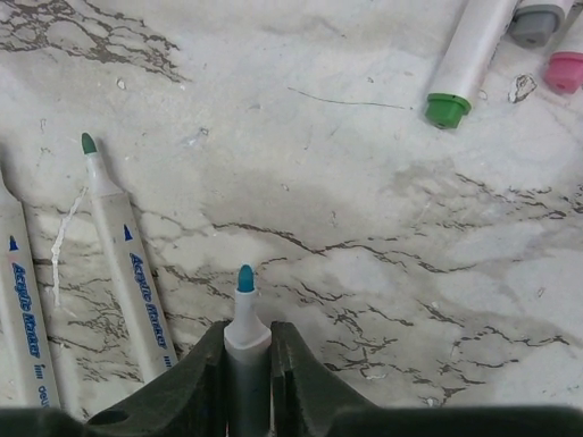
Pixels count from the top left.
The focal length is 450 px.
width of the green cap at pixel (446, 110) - 0.011m
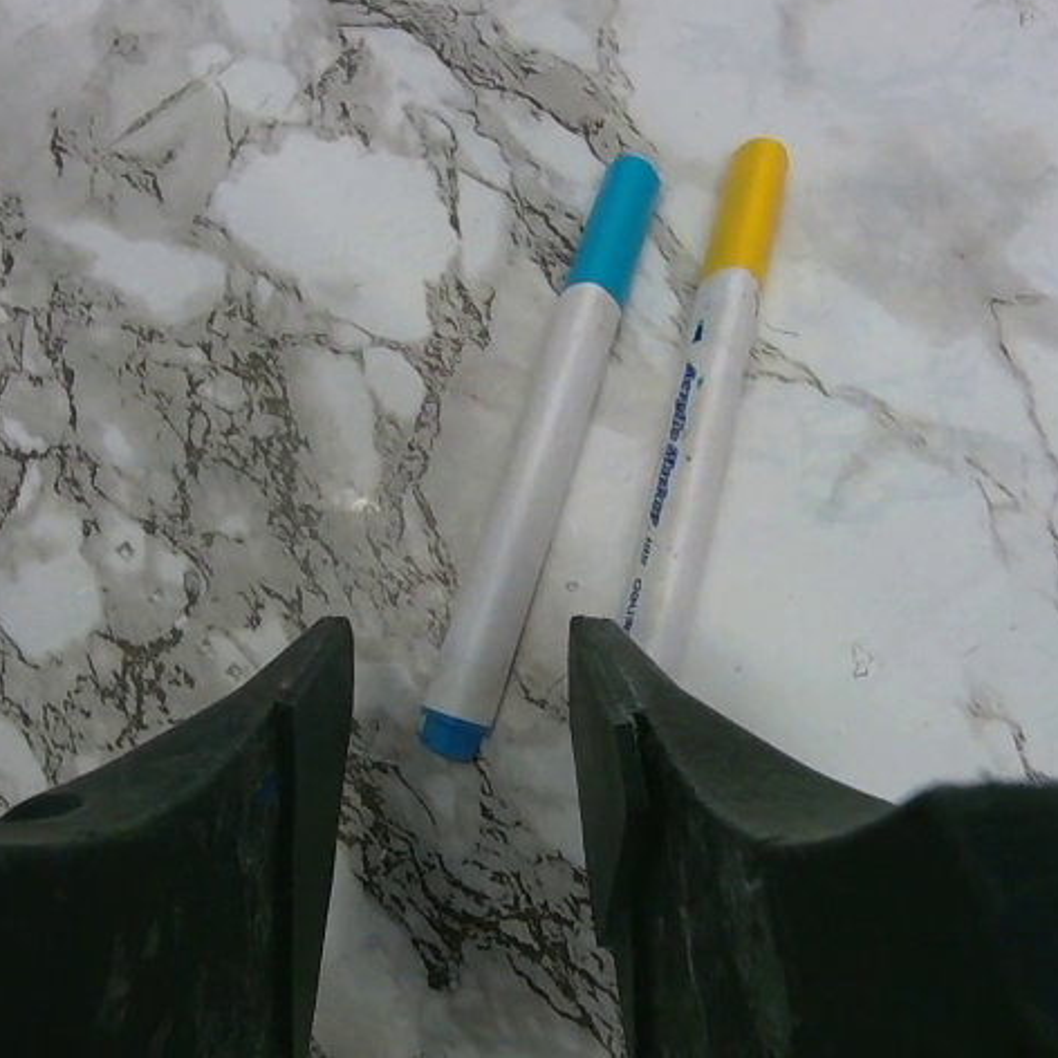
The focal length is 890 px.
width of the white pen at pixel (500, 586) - 0.013m
